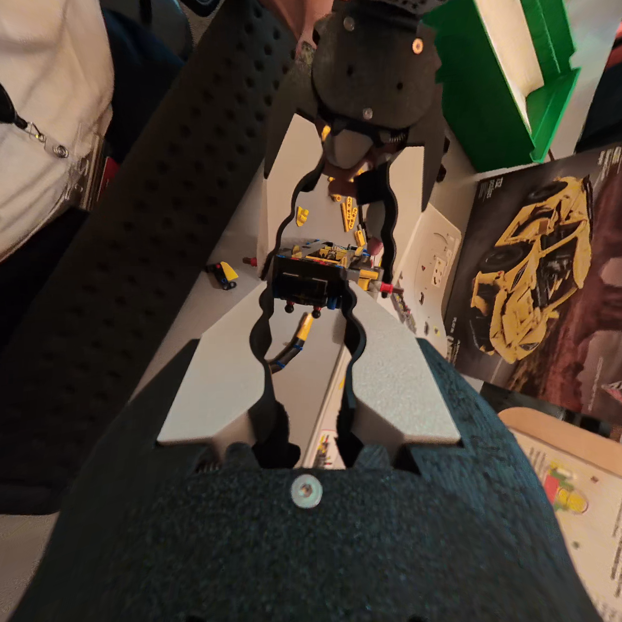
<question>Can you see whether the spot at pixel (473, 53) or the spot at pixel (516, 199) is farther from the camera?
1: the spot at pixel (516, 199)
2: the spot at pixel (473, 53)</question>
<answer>1: the spot at pixel (516, 199)</answer>
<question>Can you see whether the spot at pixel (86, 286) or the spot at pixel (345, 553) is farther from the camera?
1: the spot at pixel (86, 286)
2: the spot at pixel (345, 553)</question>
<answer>1: the spot at pixel (86, 286)</answer>
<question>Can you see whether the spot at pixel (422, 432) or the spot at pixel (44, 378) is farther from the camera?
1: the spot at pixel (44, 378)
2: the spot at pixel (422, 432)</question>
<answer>1: the spot at pixel (44, 378)</answer>
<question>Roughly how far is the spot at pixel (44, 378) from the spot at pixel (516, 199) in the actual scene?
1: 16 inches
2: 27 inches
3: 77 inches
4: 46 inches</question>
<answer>2: 27 inches</answer>
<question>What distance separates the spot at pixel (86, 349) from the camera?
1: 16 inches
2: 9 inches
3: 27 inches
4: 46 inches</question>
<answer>2: 9 inches</answer>
